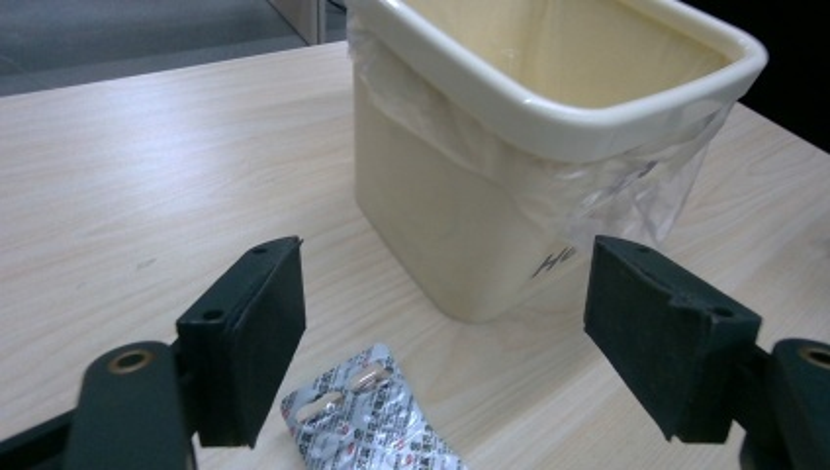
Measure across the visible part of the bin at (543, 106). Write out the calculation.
Physical size ≈ 18.8 cm
Edge pixels: (355, 161), (699, 161)
Size in the image = 699 − 355 = 344 px
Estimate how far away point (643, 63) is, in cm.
24.3
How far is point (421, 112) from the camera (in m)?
0.180
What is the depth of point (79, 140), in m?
0.303
